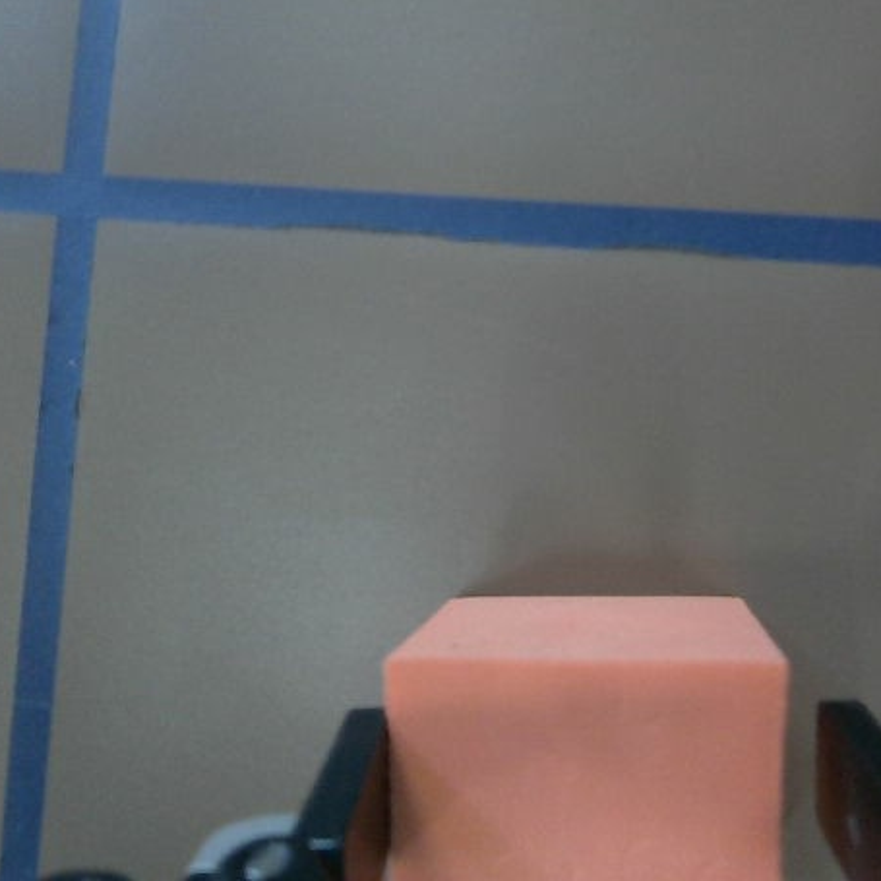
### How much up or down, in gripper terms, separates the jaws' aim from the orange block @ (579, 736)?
Up by 1.0cm.

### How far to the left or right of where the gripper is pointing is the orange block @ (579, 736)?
Left by 0.5cm.

